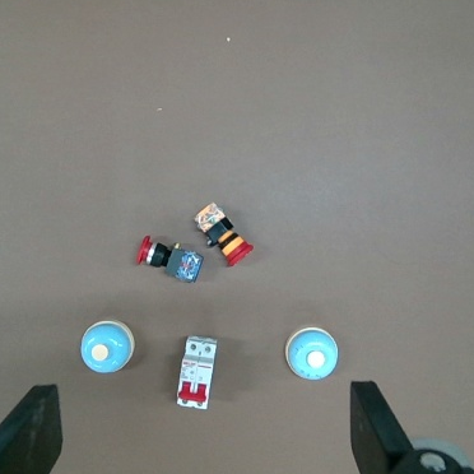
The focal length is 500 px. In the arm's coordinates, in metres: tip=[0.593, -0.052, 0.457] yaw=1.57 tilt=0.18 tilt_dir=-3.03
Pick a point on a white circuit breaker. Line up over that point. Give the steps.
White circuit breaker: at (199, 357)
Spot straight below the gripper: (233, 282)
Error right in the image ~ -0.039 m
Error up in the image ~ -0.082 m
Image right, in the arm's axes = (cos(yaw), sin(yaw)) = (cos(1.57), sin(1.57)) = (0.001, 1.000)
Image up, in the arm's axes = (-sin(yaw), cos(yaw)) = (-1.000, 0.001)
Move = error right * image right + error up * image up = -0.039 * (0.001, 1.000) + (-0.082) * (-1.000, 0.001) = (0.082, -0.039) m
Target = tip + move = (0.593, -0.052) + (0.082, -0.039) = (0.675, -0.091) m
Length of the move = sqrt(0.082**2 + (-0.039)**2) = 0.091 m
Lined up before moving (within 0.02 m)? 0.091 >= 0.02, so no
